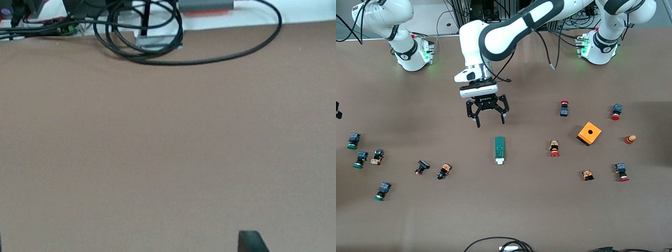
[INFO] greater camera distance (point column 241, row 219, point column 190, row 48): point column 190, row 48
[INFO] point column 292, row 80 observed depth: 571 mm
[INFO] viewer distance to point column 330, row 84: 559 mm
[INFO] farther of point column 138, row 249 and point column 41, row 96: point column 41, row 96
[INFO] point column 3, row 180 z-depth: 524 mm
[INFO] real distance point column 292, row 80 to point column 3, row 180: 419 mm
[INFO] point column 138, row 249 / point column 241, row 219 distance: 121 mm
